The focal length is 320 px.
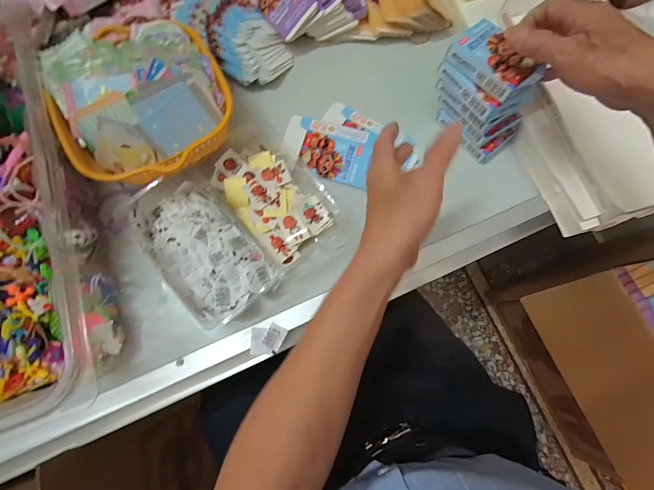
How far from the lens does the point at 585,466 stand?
3.292 ft

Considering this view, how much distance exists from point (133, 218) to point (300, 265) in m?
0.203

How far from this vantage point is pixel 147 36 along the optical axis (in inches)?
15.62

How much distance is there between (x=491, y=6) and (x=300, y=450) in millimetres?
608

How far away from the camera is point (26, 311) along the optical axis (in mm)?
360

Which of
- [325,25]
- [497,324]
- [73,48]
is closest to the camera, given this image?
[73,48]

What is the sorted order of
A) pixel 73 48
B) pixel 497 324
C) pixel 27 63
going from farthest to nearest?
pixel 497 324
pixel 73 48
pixel 27 63

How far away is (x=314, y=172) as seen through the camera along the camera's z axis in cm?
44.1

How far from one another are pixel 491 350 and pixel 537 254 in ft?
1.264

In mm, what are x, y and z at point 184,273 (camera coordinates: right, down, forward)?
(-166, 33, 367)

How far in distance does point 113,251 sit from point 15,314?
0.379ft

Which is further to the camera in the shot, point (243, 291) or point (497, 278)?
point (497, 278)

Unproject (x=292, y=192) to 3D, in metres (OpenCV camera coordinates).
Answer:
(-0.045, -0.070, 0.422)

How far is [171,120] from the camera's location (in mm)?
379

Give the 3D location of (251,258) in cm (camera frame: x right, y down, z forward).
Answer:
(-9.4, 1.7, 39.4)

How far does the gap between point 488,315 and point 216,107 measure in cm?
105.6

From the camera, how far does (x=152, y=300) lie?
417 millimetres

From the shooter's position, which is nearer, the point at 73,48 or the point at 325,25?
the point at 73,48

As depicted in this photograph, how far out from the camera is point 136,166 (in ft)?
1.307

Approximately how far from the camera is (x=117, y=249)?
0.423 m

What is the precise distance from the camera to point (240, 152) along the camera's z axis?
0.435 m

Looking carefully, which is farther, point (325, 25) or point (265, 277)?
point (325, 25)

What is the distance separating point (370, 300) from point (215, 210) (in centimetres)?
24.3
